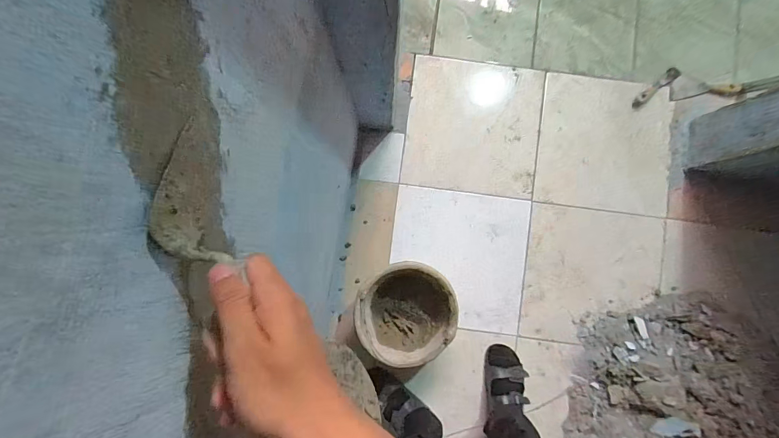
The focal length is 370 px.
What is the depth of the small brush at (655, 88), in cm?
112.8
